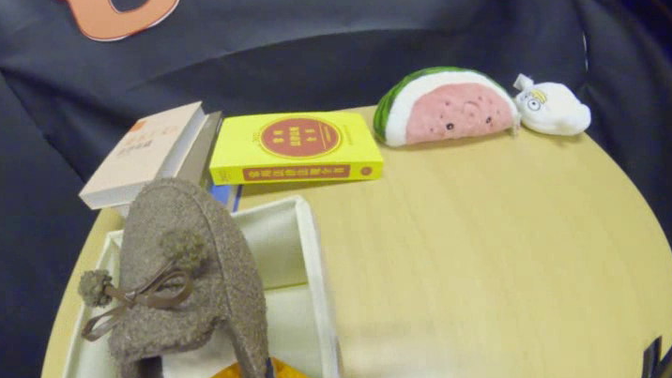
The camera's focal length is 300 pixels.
- Judge whether the point at (477, 96) lies more than 910 millimetres away from the camera.
A: Yes
B: No
- B
- From this vantage point, how far off is the point at (40, 238)?
A: 121 millimetres
B: 1221 millimetres
C: 565 millimetres
D: 262 millimetres
- C
- Give me the range from the camera to the point at (400, 184).
A: 462 millimetres
B: 1778 millimetres
C: 906 millimetres
- A
- How far does the point at (270, 72) lie from the point of view of this shot?
A: 1123 millimetres
B: 435 millimetres
C: 699 millimetres
- C
- How far away from the viewer does the point at (465, 297) sit?
A: 300 millimetres
B: 159 millimetres
- A
